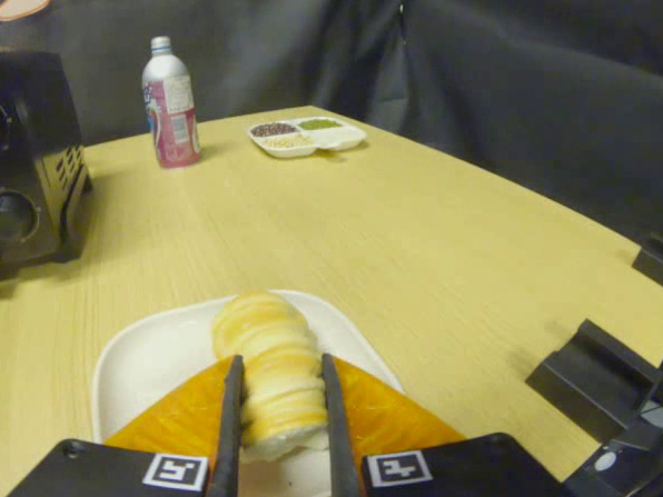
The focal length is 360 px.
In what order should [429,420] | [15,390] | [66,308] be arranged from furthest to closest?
1. [66,308]
2. [15,390]
3. [429,420]

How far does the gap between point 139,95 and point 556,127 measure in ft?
2.79

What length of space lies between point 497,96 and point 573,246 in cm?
55.1

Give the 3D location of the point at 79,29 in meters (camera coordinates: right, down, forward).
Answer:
(-0.453, -0.459, 0.427)

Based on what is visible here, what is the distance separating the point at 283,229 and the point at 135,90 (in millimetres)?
542

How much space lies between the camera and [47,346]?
18.0cm

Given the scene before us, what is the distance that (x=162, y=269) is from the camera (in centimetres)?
26.0

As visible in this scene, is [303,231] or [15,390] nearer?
[15,390]

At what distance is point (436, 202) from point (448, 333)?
0.18 metres

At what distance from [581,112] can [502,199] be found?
1.427 feet

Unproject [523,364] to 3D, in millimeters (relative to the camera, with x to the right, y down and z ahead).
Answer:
(121, 84, 195)

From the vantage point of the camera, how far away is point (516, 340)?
8.30 inches

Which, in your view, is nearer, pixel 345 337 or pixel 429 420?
pixel 429 420

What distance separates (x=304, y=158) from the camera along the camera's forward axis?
45.9 centimetres

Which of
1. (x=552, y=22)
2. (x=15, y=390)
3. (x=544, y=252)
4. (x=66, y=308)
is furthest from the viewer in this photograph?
(x=552, y=22)

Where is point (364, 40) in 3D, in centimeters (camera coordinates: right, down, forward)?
(9.6, -56.6, 73.9)

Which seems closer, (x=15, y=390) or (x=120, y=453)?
(x=120, y=453)

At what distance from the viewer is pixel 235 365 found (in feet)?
0.45

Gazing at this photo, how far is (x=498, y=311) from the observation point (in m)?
0.23

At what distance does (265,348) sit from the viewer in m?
0.15

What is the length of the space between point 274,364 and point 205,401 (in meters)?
0.04

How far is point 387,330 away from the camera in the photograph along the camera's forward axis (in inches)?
8.69

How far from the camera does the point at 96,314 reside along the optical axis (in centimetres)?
21.3
